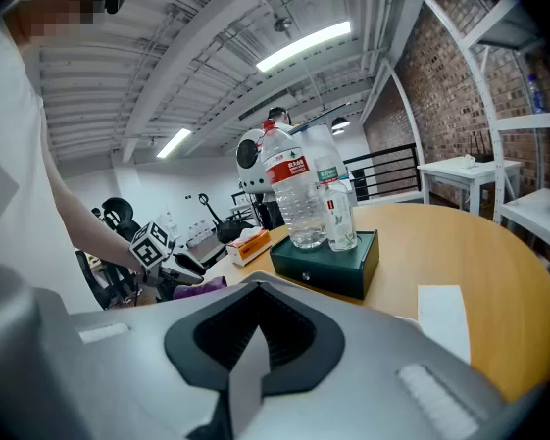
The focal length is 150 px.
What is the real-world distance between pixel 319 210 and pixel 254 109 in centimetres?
387.9

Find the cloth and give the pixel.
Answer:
(201, 289)

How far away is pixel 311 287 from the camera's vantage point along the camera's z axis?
320 millimetres

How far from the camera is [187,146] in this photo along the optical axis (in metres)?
3.506

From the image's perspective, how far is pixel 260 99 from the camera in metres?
2.477

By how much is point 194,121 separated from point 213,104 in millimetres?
657

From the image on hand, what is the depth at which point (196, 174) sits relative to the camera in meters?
3.999

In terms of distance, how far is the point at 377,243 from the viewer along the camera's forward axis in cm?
30.9

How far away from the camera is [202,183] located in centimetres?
411.0

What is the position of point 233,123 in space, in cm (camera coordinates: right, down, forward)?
(-107.3, -258.1, 343.6)

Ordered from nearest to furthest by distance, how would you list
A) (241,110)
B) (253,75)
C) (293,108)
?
(253,75)
(241,110)
(293,108)

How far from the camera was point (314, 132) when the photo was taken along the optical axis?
41.1 cm

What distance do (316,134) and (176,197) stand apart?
4112mm

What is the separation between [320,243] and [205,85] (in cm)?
302.8

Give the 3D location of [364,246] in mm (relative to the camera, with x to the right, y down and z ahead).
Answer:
(186, 56, 287)

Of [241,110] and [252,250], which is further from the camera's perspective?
[241,110]

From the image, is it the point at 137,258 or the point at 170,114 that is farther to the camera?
the point at 170,114

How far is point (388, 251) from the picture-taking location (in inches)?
13.37
